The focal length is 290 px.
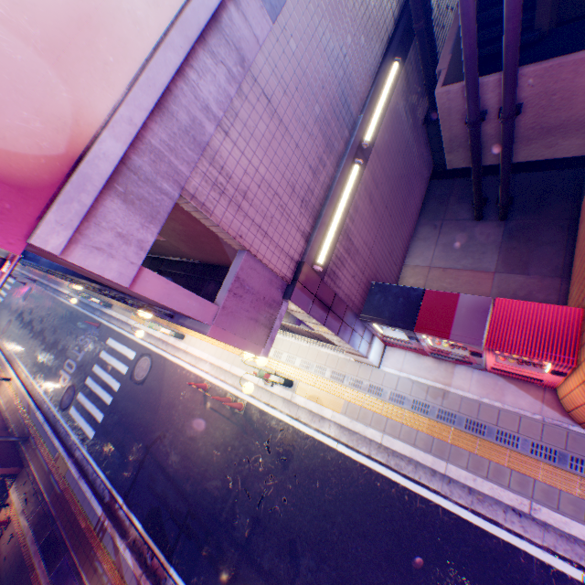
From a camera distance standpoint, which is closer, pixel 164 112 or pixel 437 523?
pixel 164 112

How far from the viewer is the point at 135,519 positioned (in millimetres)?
9969

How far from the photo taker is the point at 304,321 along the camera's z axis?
18.3ft

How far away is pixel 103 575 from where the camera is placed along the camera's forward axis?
31.0 ft

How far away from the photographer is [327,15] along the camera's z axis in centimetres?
429

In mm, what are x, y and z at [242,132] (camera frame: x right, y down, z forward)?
(-581, -1861, 3412)

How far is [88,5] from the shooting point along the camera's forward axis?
7.09ft

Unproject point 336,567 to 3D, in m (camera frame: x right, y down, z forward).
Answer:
(0.99, 6.13, 6.53)

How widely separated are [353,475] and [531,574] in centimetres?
339

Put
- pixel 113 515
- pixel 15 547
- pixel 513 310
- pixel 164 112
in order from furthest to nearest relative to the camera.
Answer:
pixel 15 547, pixel 113 515, pixel 513 310, pixel 164 112

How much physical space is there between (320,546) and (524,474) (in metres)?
4.68

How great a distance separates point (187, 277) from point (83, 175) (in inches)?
160

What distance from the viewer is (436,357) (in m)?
6.88

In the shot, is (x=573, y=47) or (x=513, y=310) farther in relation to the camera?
(x=573, y=47)

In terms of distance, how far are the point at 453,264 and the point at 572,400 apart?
387 centimetres

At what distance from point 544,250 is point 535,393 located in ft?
10.8

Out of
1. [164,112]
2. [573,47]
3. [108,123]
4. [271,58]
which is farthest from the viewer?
[573,47]

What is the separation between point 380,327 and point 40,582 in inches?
596

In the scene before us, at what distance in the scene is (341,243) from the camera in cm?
556

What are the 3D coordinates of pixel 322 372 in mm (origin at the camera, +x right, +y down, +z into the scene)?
(855, 2303, 8422)

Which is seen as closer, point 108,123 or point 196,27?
point 108,123

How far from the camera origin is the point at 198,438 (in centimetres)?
1001

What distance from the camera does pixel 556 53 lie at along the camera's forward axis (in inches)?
241
